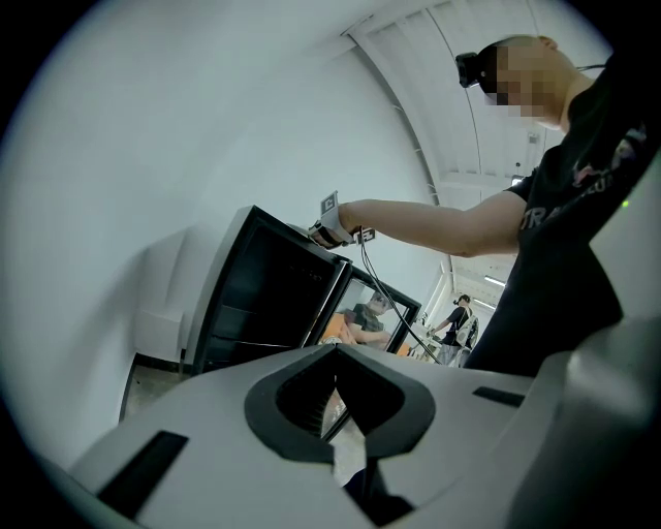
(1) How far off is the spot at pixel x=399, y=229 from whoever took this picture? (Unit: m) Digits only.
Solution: 0.31
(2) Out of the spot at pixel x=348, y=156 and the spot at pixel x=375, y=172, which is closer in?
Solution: spot at pixel x=348, y=156
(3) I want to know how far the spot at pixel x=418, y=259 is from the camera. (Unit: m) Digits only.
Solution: 2.20
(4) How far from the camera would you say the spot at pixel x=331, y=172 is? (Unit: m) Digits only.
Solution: 0.98
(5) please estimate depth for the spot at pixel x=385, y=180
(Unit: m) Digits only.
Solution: 1.32
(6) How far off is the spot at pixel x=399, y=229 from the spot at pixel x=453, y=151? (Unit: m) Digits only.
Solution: 2.10
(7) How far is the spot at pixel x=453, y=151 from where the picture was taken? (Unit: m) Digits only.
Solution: 1.31
